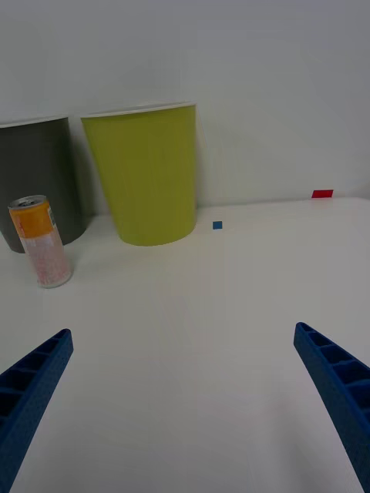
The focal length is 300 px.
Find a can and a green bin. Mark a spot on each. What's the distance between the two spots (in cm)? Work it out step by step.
Can: pixel (41, 240), depth ≈ 42.5 cm
Green bin: pixel (146, 174), depth ≈ 48.0 cm
Difference in the image plane ≈ 17.8 cm
Depth difference = 48.0 - 42.5 = 5.5 cm
Total distance = sqrt(difference in the image plane^2 + depth difference^2) = sqrt(17.8^2 + 5.5^2) = 18.6 cm
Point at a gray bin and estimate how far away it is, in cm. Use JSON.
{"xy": [39, 177], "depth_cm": 51.3}
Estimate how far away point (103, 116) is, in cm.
43.2
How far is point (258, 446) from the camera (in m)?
0.236
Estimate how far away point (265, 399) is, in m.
0.270
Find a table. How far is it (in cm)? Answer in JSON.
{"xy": [230, 323], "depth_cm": 35.9}
